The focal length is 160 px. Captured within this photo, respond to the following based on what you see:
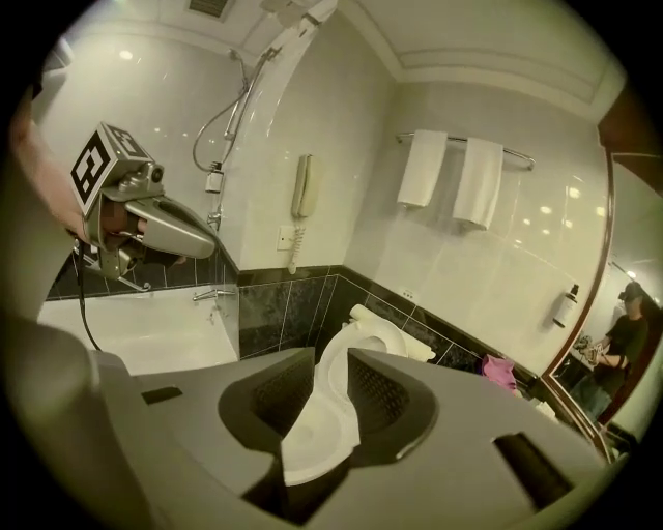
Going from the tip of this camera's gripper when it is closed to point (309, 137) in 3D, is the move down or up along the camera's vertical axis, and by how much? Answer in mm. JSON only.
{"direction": "up", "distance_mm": 510}

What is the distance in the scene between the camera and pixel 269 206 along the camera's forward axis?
0.470m

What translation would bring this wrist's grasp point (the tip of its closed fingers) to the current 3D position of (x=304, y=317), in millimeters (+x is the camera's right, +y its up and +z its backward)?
(-159, -225, -766)

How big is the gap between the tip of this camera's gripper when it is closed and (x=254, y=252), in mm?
484

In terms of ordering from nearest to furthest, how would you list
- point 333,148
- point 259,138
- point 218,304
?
1. point 259,138
2. point 333,148
3. point 218,304

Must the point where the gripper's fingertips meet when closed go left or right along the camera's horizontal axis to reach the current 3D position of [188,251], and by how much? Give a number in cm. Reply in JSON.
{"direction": "left", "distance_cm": 13.6}

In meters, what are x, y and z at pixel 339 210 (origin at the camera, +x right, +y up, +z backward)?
(0.030, 0.279, -0.712)

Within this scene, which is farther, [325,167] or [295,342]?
[295,342]

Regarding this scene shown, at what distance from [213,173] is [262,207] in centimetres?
49.9

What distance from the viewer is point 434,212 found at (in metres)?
0.580

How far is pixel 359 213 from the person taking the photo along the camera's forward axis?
820mm

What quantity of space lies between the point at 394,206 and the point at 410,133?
367 millimetres

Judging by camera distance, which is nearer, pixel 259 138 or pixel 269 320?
pixel 259 138

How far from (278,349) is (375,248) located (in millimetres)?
781

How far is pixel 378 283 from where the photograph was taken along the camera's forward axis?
2.555ft

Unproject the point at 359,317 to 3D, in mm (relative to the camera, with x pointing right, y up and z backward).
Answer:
(136, -241, -757)

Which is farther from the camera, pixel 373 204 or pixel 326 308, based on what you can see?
pixel 326 308

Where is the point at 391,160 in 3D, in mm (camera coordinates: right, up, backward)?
(295, 551, -673)

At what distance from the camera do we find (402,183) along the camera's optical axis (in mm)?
584

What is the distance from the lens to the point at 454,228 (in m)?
0.534

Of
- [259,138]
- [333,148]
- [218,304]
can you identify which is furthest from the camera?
[218,304]

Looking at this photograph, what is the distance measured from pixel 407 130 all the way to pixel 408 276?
2.438 feet

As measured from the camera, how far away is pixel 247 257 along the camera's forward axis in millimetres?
486

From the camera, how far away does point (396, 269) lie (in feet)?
2.343

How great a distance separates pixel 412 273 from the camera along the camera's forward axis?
664mm

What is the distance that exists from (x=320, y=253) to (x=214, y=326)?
2.542 ft
